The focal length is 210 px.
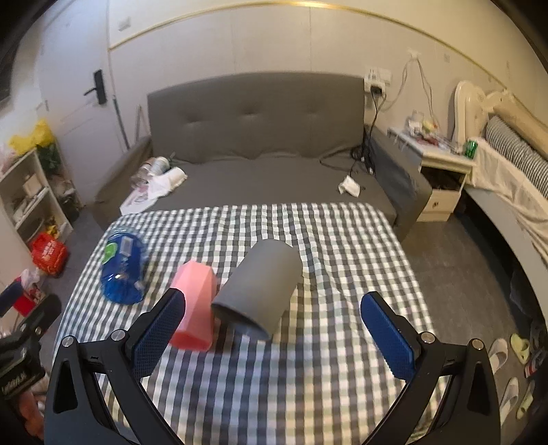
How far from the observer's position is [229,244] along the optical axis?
12.86 inches

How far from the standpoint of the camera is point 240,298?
0.187m

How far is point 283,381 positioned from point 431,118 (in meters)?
1.574

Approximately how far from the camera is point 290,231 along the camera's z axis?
34.1cm

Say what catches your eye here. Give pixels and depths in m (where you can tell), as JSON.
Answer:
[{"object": "grey cup", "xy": [262, 286], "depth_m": 0.199}, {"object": "pink cup", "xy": [194, 305], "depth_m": 0.198}, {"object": "bedside cabinet", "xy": [442, 171]}]

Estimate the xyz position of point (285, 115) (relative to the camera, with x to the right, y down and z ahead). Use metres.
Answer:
(0.057, -0.558, 0.927)

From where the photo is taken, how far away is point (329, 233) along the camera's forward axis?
33.9 centimetres

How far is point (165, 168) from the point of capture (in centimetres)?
95.0

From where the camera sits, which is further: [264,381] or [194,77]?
[194,77]

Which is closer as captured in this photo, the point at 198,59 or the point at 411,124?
the point at 198,59

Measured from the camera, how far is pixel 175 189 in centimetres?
85.6

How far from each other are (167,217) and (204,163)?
0.723m

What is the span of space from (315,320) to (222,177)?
0.801m

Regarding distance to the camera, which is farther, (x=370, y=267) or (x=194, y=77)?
(x=194, y=77)

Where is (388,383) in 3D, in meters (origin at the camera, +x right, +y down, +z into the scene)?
(0.129, 0.172, 0.161)

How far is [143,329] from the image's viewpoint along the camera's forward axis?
0.214 feet

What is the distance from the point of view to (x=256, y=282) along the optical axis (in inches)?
7.92

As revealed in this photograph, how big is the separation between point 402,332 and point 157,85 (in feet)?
4.559
